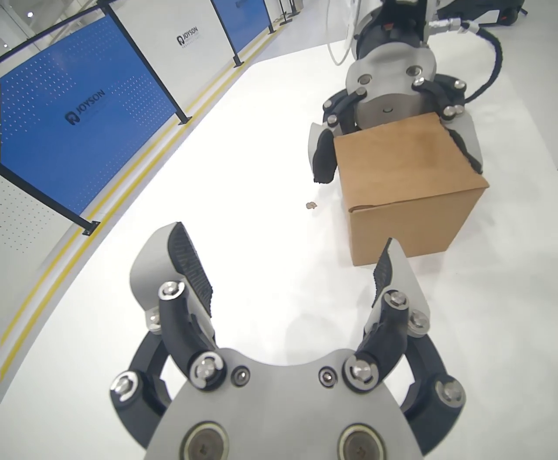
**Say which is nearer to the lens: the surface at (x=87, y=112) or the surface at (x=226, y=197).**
It's the surface at (x=226, y=197).

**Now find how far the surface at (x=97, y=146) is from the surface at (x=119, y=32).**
Just about 0.97 metres.

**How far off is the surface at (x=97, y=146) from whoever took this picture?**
The camera is 1.59 metres from the surface at (x=97, y=146).

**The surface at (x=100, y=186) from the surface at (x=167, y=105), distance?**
About 1.05 metres, straight-line.

